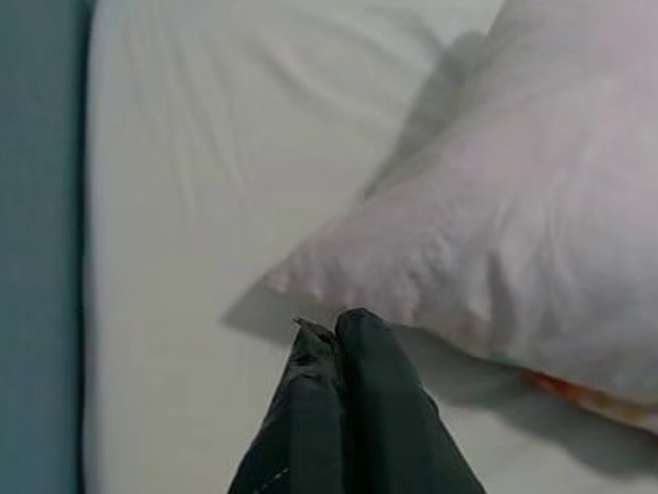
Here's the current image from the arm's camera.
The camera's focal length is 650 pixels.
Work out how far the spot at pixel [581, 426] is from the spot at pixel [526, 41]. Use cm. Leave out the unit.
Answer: 27.0
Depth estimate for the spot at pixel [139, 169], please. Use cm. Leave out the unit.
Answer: 55.4
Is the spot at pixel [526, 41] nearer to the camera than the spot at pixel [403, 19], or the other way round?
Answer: spot at pixel [526, 41]
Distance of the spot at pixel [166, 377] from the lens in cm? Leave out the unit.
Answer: 43.4
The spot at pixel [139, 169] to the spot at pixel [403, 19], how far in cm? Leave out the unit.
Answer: 36.6
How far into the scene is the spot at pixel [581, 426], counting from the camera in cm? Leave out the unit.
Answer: 42.8
